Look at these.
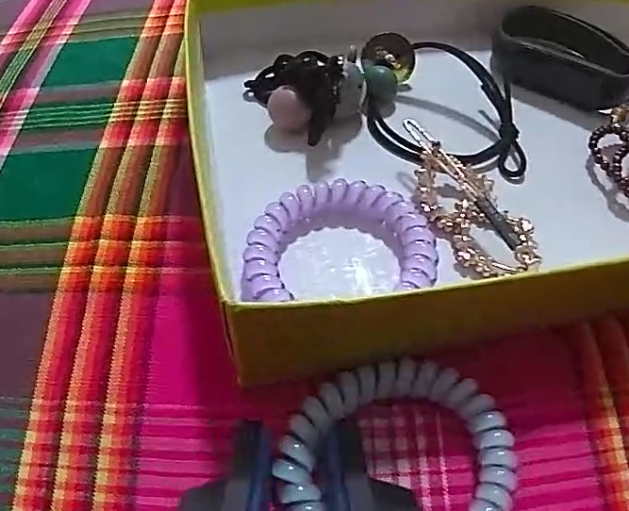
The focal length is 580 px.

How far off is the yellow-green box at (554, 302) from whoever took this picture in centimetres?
13.1 centimetres
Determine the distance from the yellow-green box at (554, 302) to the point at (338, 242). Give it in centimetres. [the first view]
6.2 centimetres
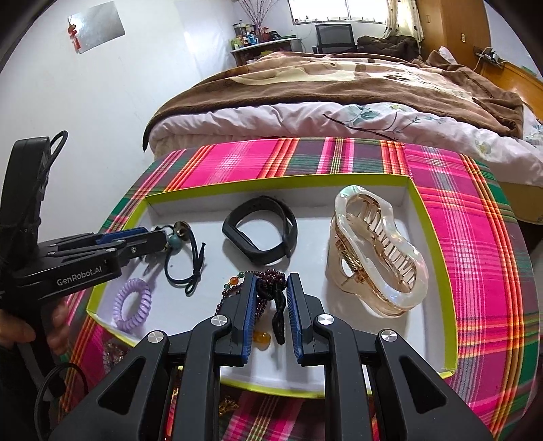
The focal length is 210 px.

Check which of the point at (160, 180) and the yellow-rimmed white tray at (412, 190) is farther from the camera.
The point at (160, 180)
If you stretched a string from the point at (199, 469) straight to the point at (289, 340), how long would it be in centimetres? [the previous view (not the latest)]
3.7 centimetres
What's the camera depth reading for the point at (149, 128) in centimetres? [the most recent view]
66.7 centimetres
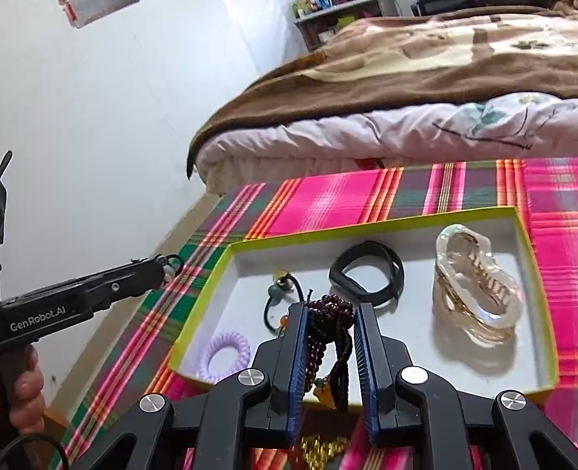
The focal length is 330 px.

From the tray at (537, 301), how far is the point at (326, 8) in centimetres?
272.7 centimetres
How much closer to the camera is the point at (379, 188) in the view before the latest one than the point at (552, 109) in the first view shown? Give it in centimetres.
5.1 centimetres
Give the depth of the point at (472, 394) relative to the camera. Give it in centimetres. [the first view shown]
13.4 centimetres
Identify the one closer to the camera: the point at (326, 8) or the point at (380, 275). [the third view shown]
The point at (380, 275)
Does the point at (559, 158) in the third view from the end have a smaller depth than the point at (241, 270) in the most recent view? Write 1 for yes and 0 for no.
1
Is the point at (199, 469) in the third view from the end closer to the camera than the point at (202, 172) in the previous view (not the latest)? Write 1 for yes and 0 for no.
1
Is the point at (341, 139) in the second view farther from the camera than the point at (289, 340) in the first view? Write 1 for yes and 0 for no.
1
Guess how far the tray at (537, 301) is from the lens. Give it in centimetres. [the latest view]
16.0 centimetres
